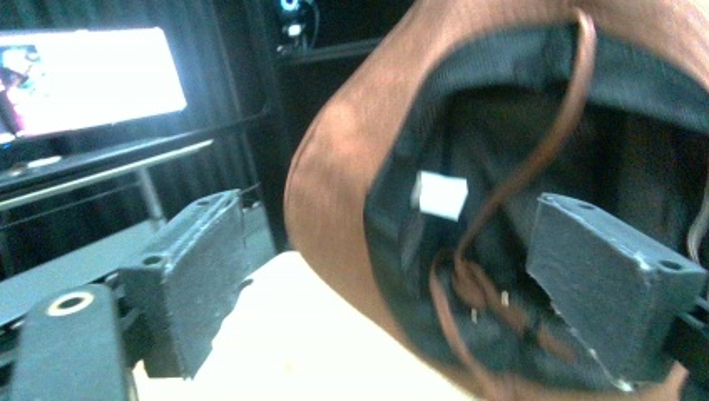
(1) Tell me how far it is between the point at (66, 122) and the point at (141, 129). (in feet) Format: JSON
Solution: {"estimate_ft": 1}
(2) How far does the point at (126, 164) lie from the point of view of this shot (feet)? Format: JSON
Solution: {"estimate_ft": 4}
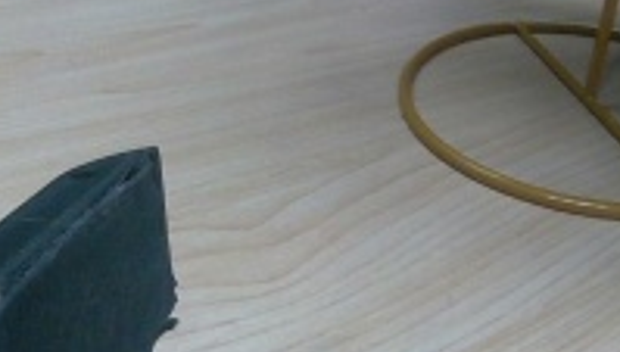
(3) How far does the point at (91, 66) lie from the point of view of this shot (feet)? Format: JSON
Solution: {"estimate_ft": 1}
